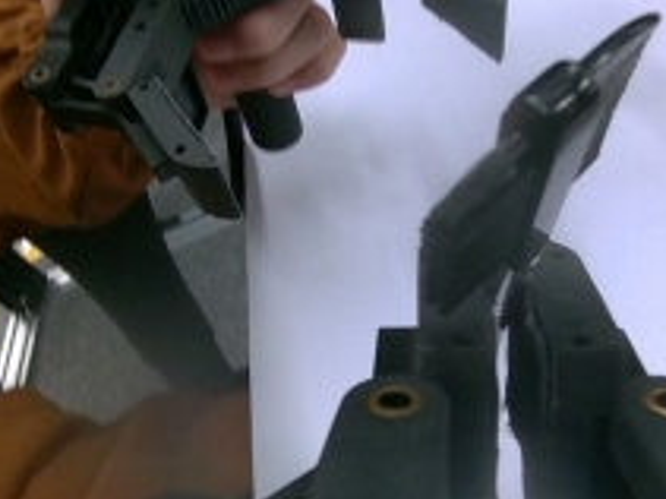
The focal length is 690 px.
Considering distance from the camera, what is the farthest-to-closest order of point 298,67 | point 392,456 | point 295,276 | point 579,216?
point 295,276, point 579,216, point 298,67, point 392,456

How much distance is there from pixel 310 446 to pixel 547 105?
0.23 m

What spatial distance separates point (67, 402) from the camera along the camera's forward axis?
54.20 inches

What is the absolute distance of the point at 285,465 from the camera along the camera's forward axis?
27.8 cm

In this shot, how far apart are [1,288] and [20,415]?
4.078ft

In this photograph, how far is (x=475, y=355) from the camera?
0.08m

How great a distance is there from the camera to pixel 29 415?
460 millimetres

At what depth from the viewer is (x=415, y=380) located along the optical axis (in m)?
0.07

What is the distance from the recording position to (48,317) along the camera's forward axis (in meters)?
1.58

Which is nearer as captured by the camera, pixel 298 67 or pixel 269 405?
pixel 298 67

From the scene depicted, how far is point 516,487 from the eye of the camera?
0.765ft

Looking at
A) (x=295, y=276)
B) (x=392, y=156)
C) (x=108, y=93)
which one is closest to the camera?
(x=108, y=93)

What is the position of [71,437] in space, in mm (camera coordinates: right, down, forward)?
(-164, 120, 463)

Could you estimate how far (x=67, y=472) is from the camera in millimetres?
409

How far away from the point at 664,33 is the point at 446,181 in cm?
14.2

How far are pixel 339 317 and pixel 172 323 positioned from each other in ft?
0.93

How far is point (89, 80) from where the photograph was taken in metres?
0.21

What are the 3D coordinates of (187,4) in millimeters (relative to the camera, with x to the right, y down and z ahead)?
(-44, -77, 223)

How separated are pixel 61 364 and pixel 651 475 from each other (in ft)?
5.00

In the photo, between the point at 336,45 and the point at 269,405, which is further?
the point at 269,405

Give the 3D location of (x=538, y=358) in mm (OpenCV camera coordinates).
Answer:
(24, 13, 78)

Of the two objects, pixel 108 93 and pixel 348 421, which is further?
pixel 108 93

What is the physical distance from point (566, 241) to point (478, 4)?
12.5 cm
